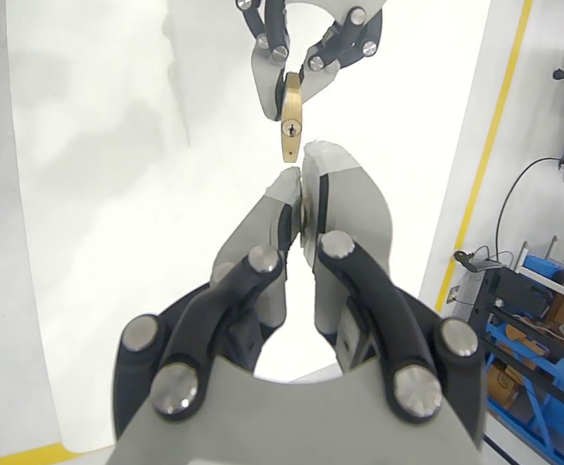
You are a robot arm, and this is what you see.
- camera to the spot at pixel [311, 367] distance pls
- It's about 59.2cm away.
- camera to the small brass lock at [292, 120] distance pls
- It's about 17.6cm away.
- camera to the spot at pixel [194, 195] distance pls
- It's about 35.2cm away.
- camera to the spot at pixel [191, 284] distance pls
- It's about 40.4cm away.
- camera to the spot at pixel [526, 56] distance pls
- It's about 175.1cm away.
